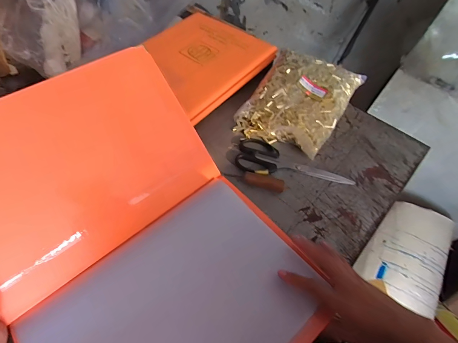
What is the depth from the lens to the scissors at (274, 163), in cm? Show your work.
Opposite edges: (234, 161), (355, 182)
Actual size across the line of sight: about 21.1 cm
Size in the image = sqrt((355 - 234)^2 + (182 - 161)^2) = 123 px
Focal length: about 270 px
Distance = focal length * actual size / size in the image = 270 * 21.1 / 123 = 46.3 cm
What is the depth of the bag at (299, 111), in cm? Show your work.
Opposite edges: (233, 130), (365, 76)
Actual size across the line of sight: about 27.9 cm
Size in the image = sqrt((365 - 233)^2 + (130 - 76)^2) = 143 px
Distance = focal length * actual size / size in the image = 270 * 27.9 / 143 = 52.7 cm
